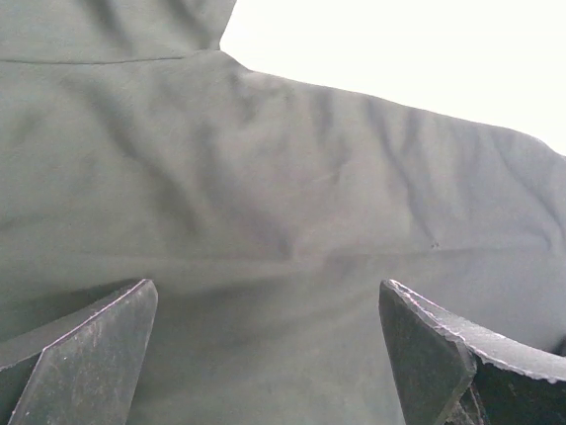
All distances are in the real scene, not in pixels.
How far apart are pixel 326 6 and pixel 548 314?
0.323m

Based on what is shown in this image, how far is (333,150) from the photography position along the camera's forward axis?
0.216 meters

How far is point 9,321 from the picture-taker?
0.133m

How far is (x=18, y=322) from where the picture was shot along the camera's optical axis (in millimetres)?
135

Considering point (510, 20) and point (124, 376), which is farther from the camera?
point (510, 20)

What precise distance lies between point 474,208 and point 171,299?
0.759 ft

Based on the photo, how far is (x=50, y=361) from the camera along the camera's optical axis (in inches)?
3.17

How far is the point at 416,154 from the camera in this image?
0.254m

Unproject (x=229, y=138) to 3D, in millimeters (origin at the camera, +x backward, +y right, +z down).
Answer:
(-183, -25, -35)

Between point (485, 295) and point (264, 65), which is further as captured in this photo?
point (485, 295)

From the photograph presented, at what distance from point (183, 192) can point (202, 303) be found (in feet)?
0.165

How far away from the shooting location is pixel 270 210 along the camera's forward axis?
0.630 feet

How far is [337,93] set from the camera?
22.0cm

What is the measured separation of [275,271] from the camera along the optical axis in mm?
191

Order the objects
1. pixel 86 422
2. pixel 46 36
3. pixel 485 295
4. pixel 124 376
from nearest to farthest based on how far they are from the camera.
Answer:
pixel 86 422, pixel 124 376, pixel 46 36, pixel 485 295

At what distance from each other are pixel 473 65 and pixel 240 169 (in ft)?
0.730

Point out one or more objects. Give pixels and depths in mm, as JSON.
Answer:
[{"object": "black shirt", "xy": [290, 203], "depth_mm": 199}]

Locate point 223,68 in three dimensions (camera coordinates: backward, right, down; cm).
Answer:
(-18.3, -2.8, -6.8)
